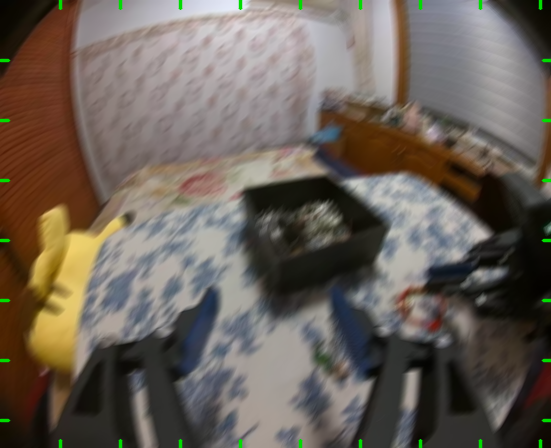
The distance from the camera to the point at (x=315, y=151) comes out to 137 cm.
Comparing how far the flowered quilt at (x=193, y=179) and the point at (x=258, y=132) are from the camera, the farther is the point at (x=258, y=132).
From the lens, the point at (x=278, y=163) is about 124 cm away.
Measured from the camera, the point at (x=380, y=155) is 146 cm away.
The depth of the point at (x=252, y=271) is 23 cm.
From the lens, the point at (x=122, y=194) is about 94 cm away.
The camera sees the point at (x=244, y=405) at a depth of 12 cm.
